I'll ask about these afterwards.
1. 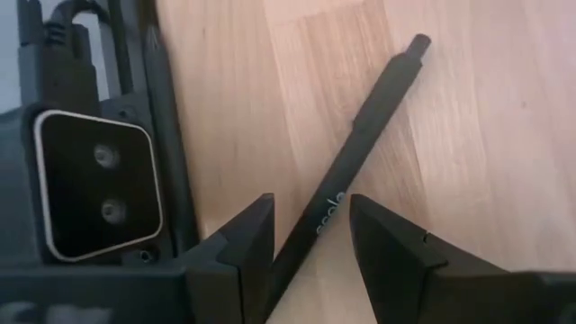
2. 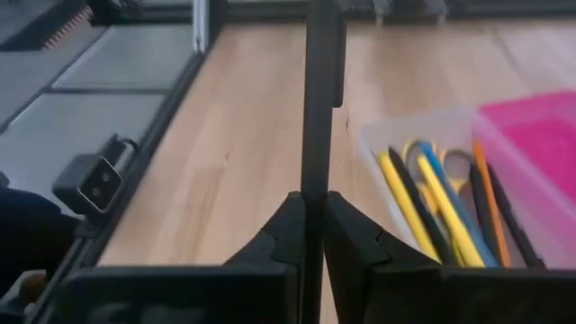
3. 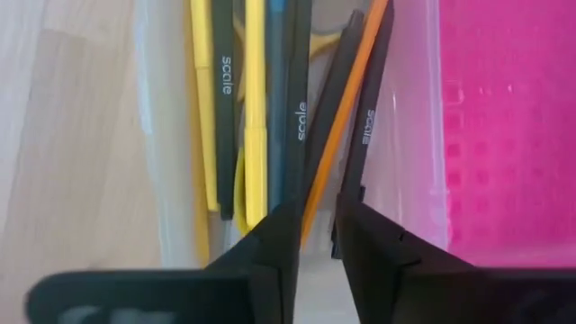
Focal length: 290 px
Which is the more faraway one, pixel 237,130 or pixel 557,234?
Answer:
Pixel 557,234.
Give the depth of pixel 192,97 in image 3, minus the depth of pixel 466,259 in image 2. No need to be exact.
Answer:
-0.07 m.
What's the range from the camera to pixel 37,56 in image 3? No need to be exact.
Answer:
0.15 m.
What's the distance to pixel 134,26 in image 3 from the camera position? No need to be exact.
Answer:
0.15 m.
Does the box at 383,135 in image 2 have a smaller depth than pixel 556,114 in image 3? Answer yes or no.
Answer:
No.
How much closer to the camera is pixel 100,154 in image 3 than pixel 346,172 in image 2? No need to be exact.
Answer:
0.16 m.
